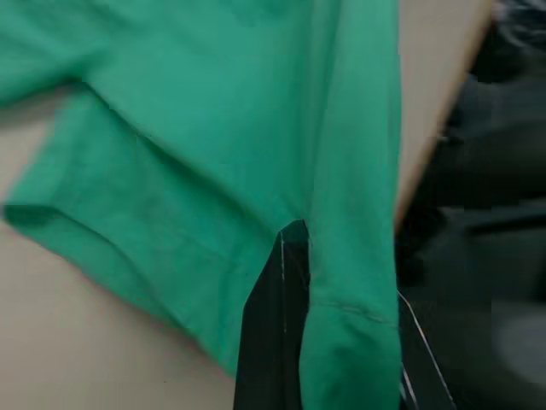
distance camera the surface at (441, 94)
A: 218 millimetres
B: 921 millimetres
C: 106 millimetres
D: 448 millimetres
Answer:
A: 218 millimetres
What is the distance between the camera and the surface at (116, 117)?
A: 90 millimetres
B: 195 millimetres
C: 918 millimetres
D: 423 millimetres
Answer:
B: 195 millimetres
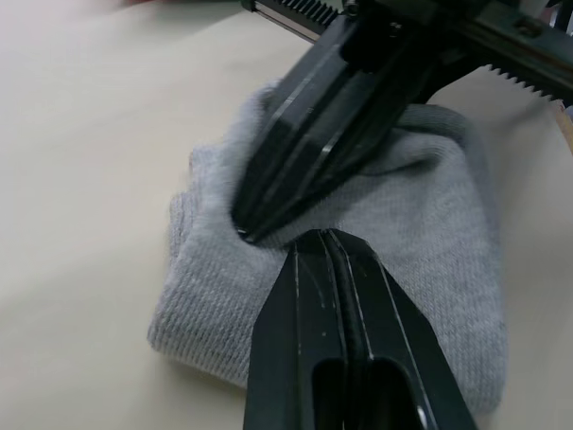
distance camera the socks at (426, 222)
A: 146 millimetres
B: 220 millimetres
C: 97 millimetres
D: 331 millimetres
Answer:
C: 97 millimetres
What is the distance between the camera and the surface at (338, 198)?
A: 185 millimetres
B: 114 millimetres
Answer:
B: 114 millimetres
